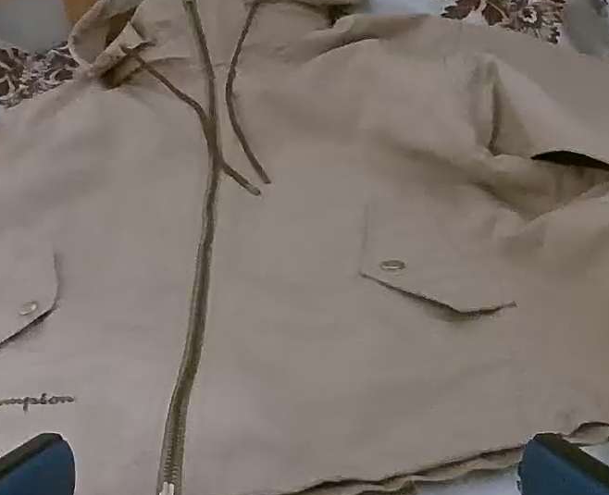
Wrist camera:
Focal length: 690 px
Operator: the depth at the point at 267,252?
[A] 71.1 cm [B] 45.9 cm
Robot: [B] 45.9 cm
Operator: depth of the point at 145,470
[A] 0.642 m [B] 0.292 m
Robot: [B] 0.292 m
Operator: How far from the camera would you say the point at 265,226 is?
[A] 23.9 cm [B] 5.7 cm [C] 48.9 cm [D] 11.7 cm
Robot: [C] 48.9 cm
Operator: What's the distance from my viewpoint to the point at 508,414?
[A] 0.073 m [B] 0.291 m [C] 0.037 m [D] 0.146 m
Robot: [B] 0.291 m
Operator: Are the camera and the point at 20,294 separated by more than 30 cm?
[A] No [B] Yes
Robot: [B] Yes
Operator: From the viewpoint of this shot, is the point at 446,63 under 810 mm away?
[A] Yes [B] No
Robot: [A] Yes
